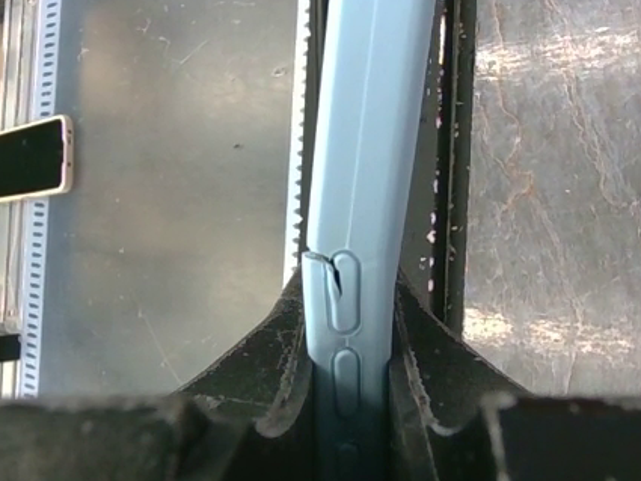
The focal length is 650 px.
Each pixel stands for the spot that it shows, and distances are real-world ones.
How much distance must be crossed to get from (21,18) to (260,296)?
48.2 cm

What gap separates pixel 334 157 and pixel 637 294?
1.054 feet

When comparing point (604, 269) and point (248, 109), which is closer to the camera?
point (604, 269)

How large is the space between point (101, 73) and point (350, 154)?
0.637 metres

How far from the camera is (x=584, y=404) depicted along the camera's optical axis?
3.5cm

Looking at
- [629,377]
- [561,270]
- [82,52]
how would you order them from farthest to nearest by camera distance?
[82,52] → [561,270] → [629,377]

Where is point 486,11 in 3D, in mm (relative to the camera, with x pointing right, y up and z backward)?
(106, 146, -399)

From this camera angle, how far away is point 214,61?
0.550 meters

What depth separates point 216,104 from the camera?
550 mm

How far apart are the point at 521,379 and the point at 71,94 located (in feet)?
1.763

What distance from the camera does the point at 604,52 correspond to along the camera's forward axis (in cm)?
35.4

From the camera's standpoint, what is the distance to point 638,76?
0.343m

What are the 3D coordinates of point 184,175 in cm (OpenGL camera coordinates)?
(-11.7, 5.7, -57.3)

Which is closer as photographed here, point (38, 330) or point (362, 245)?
point (362, 245)

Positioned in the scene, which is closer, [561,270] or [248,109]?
[561,270]

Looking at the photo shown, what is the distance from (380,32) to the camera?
7.1 cm

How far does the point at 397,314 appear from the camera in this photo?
10.9 cm

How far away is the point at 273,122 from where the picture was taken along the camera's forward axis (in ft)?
1.670

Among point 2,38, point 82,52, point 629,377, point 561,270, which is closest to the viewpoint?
point 629,377

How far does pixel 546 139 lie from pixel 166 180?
345 mm

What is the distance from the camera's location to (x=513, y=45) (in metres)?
0.388

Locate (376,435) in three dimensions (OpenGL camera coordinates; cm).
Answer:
(0.8, -2.7, -9.1)

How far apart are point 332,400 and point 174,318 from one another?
0.511 metres
